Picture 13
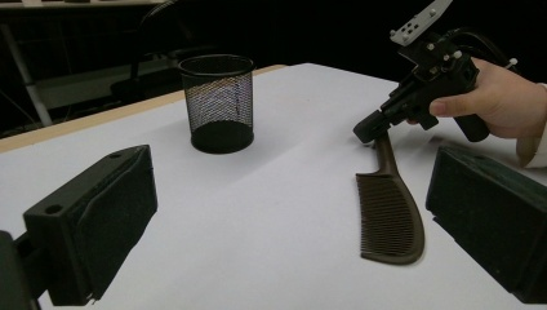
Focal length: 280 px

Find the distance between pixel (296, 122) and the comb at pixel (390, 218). roughly 8.6 inches
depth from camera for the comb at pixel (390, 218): roughly 9.8 inches
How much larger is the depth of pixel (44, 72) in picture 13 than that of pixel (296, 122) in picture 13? roughly 39.0 inches
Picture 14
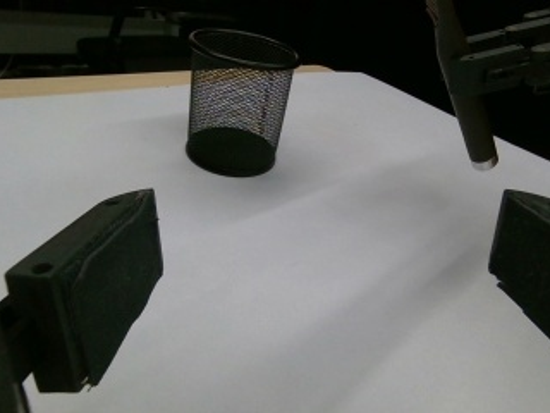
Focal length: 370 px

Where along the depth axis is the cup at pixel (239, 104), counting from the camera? roughly 11.3 inches
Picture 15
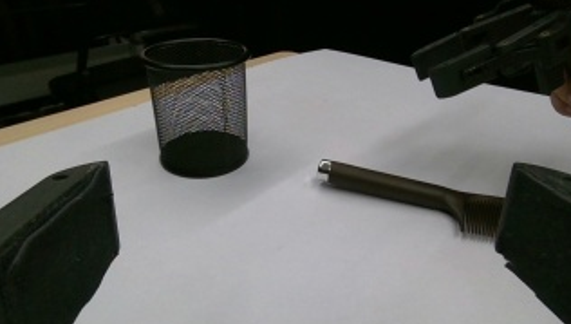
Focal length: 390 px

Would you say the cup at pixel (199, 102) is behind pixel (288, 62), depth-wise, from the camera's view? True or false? false
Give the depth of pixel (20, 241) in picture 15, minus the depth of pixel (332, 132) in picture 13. -13.2 inches
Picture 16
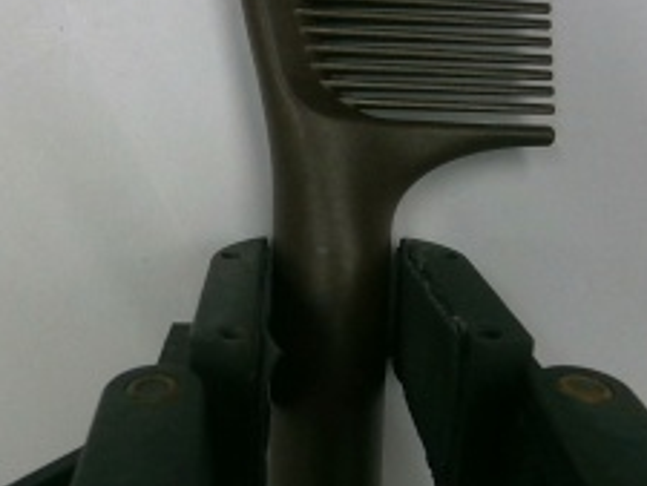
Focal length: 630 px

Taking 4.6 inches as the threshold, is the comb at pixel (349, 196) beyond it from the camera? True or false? false
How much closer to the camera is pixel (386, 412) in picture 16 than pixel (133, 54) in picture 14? 41.3 inches
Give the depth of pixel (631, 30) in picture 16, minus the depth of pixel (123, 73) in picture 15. -45.4 inches
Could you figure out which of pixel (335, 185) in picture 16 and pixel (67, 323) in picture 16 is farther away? pixel (67, 323) in picture 16
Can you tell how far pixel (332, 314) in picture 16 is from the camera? roughly 3.3 inches
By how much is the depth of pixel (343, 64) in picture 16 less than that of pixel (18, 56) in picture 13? 44.8 inches
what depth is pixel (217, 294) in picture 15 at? roughly 9.1 inches
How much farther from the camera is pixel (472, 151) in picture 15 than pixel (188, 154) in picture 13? 2.1 inches
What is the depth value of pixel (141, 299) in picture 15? roughly 8.9 inches
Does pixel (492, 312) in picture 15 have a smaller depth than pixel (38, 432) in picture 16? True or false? false
